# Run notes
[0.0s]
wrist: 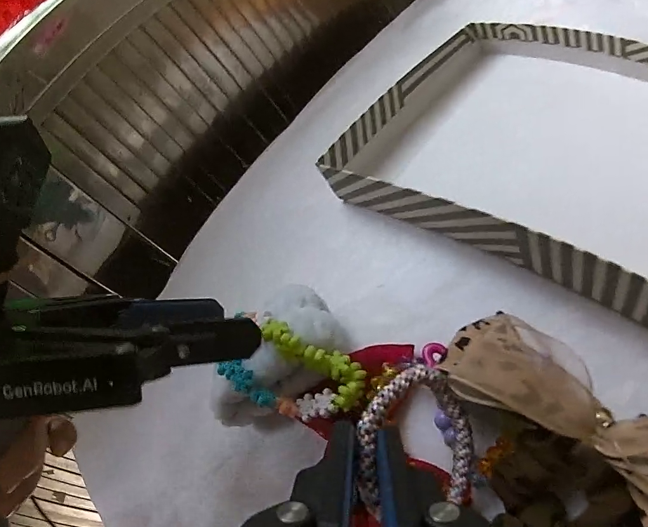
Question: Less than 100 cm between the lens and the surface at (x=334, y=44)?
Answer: Yes

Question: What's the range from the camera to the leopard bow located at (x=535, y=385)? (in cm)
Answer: Approximately 11.3 cm

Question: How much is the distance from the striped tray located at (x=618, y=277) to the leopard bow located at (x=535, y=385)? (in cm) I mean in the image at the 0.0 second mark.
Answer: Approximately 5.9 cm

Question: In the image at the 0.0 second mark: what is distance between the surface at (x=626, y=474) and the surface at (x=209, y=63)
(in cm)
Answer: Approximately 52.2 cm

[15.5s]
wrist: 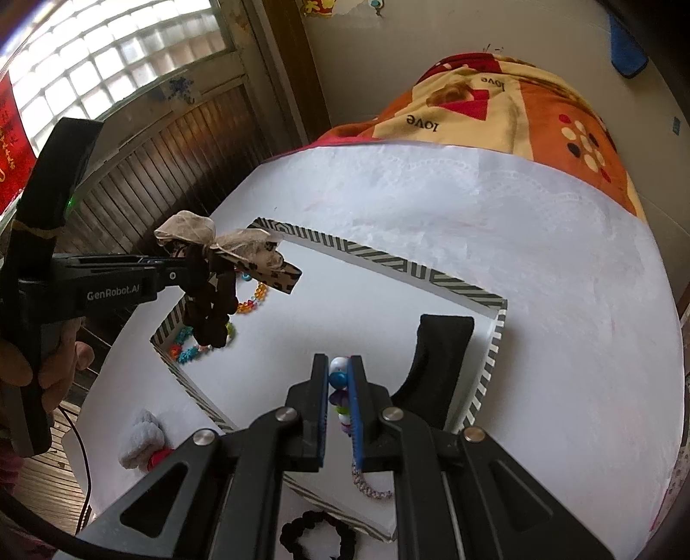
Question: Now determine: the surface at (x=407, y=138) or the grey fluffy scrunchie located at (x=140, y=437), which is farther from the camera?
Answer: The surface at (x=407, y=138)

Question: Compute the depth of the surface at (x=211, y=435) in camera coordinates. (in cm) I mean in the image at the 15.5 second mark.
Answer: Approximately 6.5 cm

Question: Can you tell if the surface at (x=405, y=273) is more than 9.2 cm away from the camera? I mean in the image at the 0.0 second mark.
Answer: Yes

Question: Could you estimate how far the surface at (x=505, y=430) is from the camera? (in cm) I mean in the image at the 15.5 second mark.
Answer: Approximately 17.3 cm

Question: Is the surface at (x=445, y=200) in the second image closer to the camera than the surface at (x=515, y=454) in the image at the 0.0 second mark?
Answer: No

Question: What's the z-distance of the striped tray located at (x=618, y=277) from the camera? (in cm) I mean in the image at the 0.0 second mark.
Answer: Approximately 12.2 cm

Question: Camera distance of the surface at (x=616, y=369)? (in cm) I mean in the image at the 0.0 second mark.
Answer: Approximately 12.9 cm

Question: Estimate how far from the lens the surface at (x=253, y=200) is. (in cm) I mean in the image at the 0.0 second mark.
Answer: Approximately 34.3 cm

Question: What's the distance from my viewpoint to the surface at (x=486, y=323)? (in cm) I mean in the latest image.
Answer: Approximately 23.3 cm

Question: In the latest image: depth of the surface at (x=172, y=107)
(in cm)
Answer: Approximately 34.7 cm

